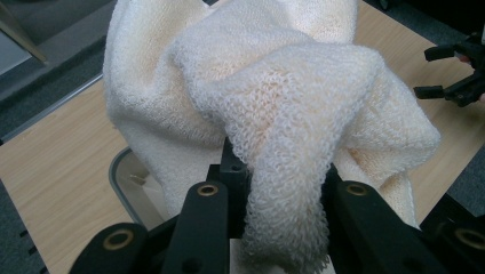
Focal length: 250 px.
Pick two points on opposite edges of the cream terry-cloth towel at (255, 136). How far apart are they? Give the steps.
Actual size: about 15.5 cm
Endpoints: (124, 136), (438, 136)
Size in pixels = 438 - 124 = 314 px
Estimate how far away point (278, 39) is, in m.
0.099
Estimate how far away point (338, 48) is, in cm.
8.5
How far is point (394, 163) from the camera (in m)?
0.101
